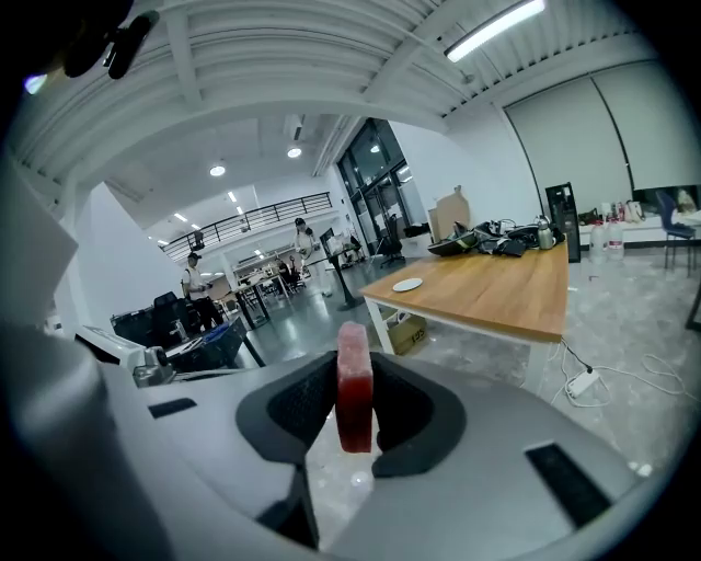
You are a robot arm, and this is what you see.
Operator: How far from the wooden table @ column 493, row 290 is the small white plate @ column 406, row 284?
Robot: About 437 millimetres.
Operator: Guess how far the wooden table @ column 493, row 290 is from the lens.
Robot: About 478 millimetres.
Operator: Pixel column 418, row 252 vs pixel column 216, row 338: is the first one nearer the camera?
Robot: No.
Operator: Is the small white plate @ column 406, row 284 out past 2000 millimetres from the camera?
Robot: No.
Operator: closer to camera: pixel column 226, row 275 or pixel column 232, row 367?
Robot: Pixel column 232, row 367.
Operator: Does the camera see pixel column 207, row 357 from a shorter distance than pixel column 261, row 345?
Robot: Yes.
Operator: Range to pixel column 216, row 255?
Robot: About 5181 millimetres.
